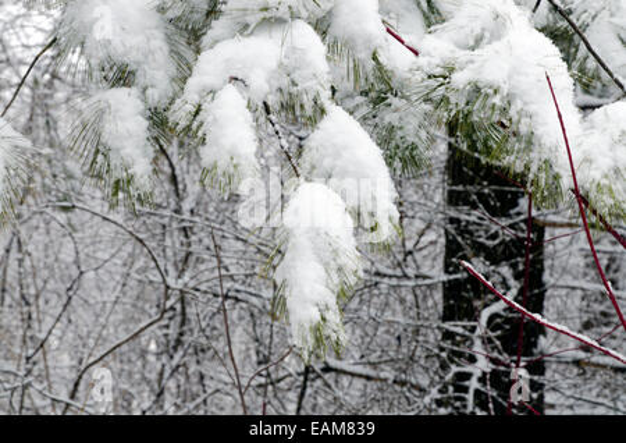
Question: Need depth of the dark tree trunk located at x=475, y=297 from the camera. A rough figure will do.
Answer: The camera is 272 cm from the dark tree trunk located at x=475, y=297.

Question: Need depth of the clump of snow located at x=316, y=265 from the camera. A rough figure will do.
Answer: The camera is 97 cm from the clump of snow located at x=316, y=265.

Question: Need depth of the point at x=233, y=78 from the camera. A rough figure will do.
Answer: The camera is 113 cm from the point at x=233, y=78.

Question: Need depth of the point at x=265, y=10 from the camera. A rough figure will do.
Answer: The camera is 117 cm from the point at x=265, y=10.

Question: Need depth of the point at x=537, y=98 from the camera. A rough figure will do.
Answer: The camera is 109 cm from the point at x=537, y=98.

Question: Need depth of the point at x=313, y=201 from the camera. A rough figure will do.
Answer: The camera is 100 cm from the point at x=313, y=201.

